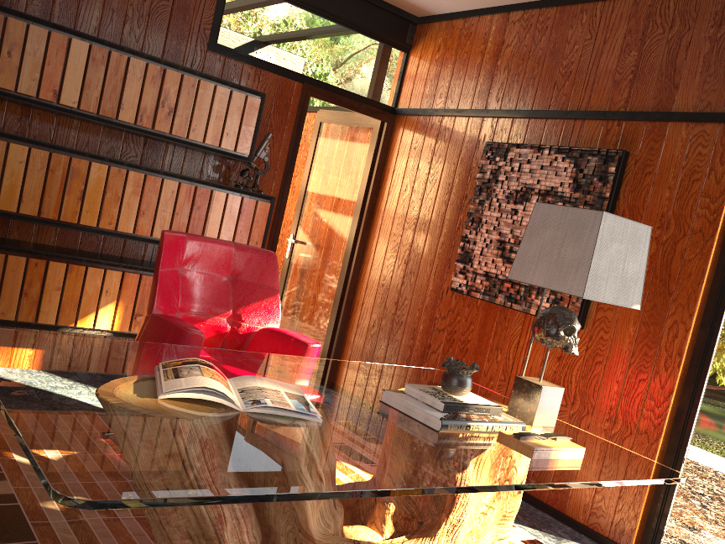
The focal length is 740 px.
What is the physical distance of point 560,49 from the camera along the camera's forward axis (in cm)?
399

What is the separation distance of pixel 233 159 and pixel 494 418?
2.50m

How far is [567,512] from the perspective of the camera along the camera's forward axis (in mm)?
3538

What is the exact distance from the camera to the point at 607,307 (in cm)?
354

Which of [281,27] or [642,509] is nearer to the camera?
[642,509]

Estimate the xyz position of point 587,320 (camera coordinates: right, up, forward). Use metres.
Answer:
(1.09, -0.23, 3.61)

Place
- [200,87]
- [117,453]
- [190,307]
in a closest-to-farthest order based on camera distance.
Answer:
[117,453]
[190,307]
[200,87]

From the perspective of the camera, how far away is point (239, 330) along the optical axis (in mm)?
3269

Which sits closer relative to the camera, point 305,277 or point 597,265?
point 597,265

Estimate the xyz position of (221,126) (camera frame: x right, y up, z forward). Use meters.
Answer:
(-0.75, 0.78, 3.98)

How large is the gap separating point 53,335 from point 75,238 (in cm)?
190

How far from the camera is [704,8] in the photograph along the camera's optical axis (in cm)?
338

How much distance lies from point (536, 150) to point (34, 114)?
2.57 m

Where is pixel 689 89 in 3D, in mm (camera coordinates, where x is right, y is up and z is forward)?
(1461, 816, 3378)

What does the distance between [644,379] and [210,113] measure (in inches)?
99.3

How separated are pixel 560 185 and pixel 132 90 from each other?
218 cm

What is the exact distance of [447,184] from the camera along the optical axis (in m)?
4.53

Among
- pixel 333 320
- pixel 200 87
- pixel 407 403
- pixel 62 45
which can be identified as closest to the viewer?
pixel 407 403

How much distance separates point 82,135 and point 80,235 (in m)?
0.53

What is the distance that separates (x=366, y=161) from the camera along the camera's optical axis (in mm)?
5093

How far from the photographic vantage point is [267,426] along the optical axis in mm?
1785

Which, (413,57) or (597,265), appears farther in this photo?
(413,57)

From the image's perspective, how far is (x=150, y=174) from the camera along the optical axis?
382cm
